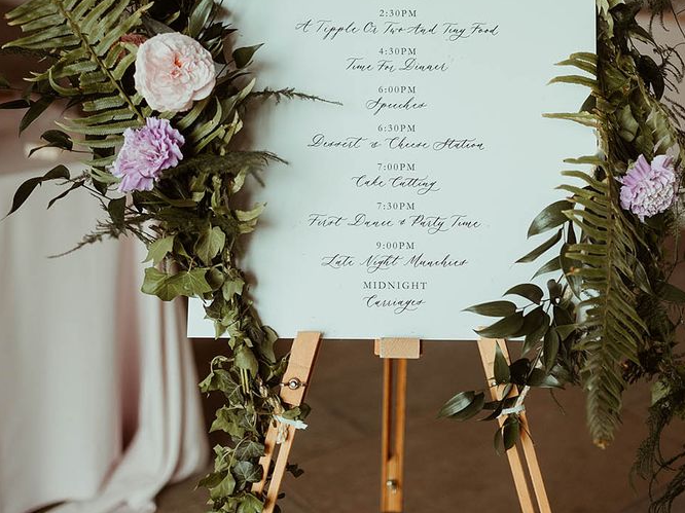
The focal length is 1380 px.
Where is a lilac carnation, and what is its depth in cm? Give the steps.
Location: (147, 154)
Edges: (118, 187), (172, 126)
Size in the image = √((172 - 118)² + (187 - 126)²) = 81 px
True size ≈ 7.7 cm
Distance = focal length × true size / size in the image = 1380 × 7.7 / 81 = 131.2 cm
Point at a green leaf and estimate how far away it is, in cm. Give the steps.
Location: (176, 284)
Edges: (143, 284), (210, 285)
Size in the image = √((210 - 143)² + (285 - 284)²) = 67 px
True size ≈ 6.7 cm
Distance = focal length × true size / size in the image = 1380 × 6.7 / 67 = 138.0 cm
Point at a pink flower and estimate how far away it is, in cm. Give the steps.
Location: (173, 72)
Edges: (137, 56), (213, 88)
Size in the image = √((213 - 137)² + (88 - 56)²) = 82 px
True size ≈ 7.8 cm
Distance = focal length × true size / size in the image = 1380 × 7.8 / 82 = 131.3 cm
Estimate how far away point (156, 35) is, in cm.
132.0
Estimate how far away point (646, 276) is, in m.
1.41
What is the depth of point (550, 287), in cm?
144.1
